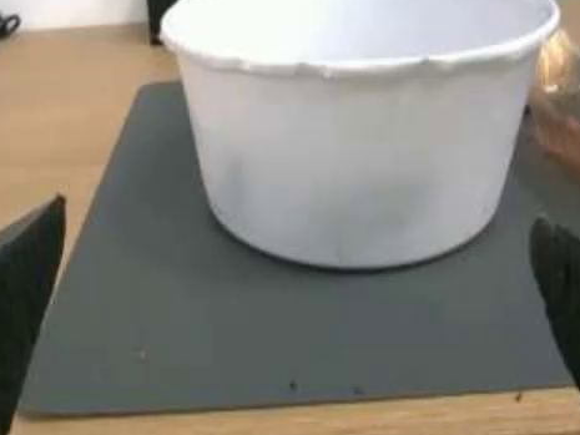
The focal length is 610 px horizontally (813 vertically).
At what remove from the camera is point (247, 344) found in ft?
0.94

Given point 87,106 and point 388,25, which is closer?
point 388,25

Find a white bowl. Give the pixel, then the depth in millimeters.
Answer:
(362,111), 292 millimeters

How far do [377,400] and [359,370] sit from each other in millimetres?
16

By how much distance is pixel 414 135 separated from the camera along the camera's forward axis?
11.87 inches

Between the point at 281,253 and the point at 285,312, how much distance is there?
38 mm

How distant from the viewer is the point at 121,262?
0.35 m

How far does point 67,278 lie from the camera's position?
1.095 ft

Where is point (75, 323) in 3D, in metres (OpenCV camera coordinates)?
(-0.110, 0.041, 0.301)

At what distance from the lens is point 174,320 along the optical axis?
302mm

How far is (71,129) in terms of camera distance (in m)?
0.52

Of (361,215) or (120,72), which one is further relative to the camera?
(120,72)

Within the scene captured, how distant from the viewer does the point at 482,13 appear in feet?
1.38

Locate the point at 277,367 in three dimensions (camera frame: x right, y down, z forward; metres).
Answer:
(-0.006, 0.051, 0.275)

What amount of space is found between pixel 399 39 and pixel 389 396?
0.27 m

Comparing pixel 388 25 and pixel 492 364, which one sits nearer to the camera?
pixel 492 364

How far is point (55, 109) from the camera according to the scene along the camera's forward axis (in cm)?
56.4

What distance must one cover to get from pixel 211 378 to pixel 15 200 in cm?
22.4
